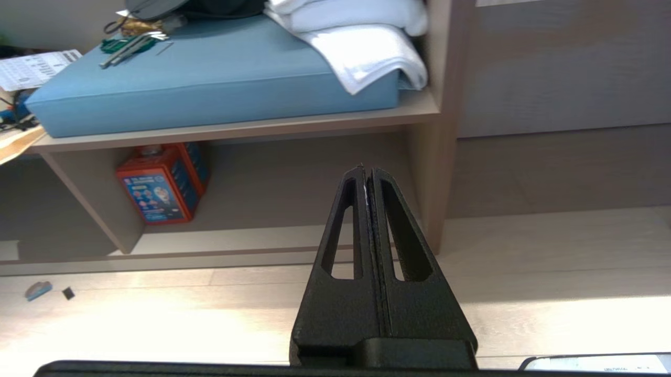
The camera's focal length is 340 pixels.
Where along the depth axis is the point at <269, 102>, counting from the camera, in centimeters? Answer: 62.9 centimeters
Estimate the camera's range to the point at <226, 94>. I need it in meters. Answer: 0.621 meters
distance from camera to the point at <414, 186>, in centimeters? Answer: 95.4 centimeters
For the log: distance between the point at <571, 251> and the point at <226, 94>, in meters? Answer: 0.889 meters
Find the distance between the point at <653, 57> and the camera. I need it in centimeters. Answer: 104.1 centimeters
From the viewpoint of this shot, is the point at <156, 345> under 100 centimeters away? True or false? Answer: True
